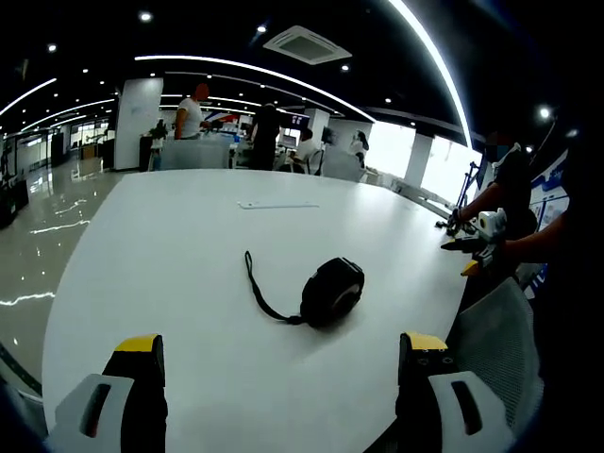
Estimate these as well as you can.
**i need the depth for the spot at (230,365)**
Looks like 7.0 inches.

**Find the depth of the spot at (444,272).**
I'd estimate 19.0 inches.

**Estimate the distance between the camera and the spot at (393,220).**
32.6 inches.

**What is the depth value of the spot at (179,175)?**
About 31.2 inches from the camera.

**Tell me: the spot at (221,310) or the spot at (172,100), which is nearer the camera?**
Should be the spot at (221,310).

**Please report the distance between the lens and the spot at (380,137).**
It's 219.2 inches away.

